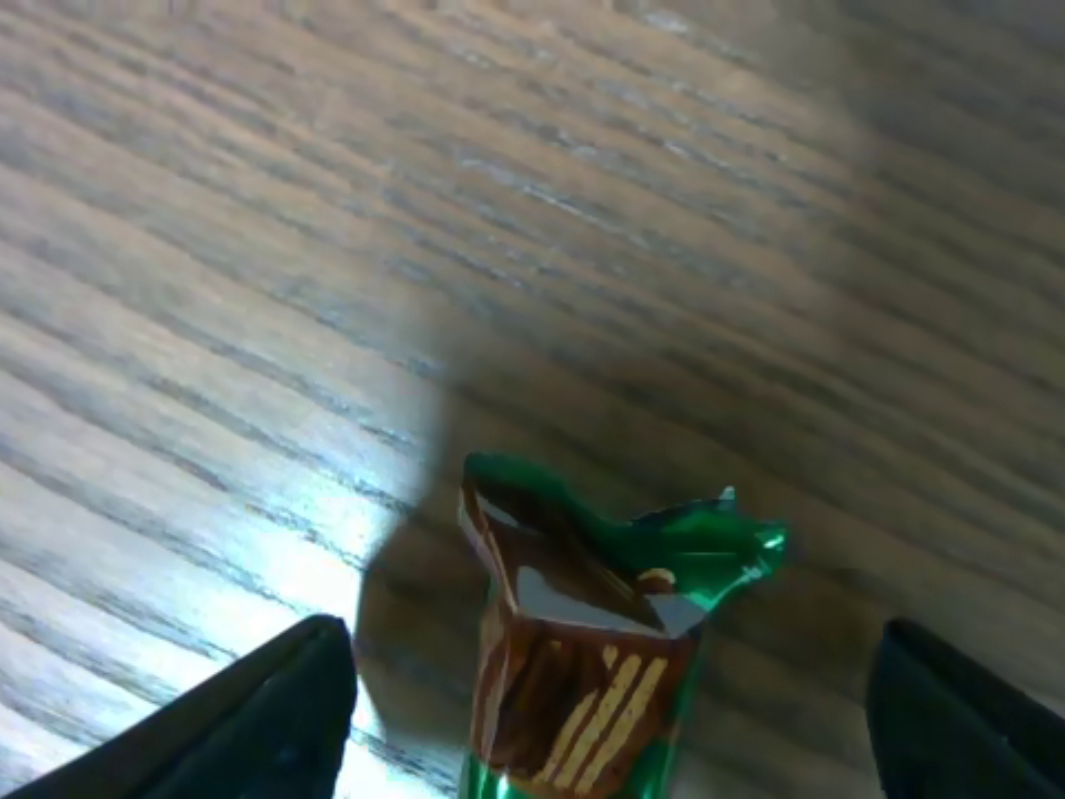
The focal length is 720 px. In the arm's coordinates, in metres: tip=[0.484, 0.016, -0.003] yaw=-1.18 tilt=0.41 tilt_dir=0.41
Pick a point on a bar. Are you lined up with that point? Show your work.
Bar: pixel (577, 655)
Going straight down, the gripper lands at: (596, 656)
Error right in the picture ≈ -0.002 m
Error up in the picture ≈ 0.006 m
Picture right, in the arm's axes = (cos(yaw), sin(yaw)) = (cos(-1.18), sin(-1.18)) = (0.381, -0.925)
Picture up, in the arm's axes = (-sin(yaw), cos(yaw)) = (0.925, 0.381)
Move = error right × picture right + error up × picture up = -0.002 × (0.381, -0.925) + 0.006 × (0.925, 0.381) = (0.005, 0.004) m
Goal = tip + move = (0.484, 0.016) + (0.005, 0.004) = (0.489, 0.020) m
Distance to move = √(0.005² + 0.004²) = 0.006 m
Lined up (within 0.02 m)? 0.006 < 0.02, so yes
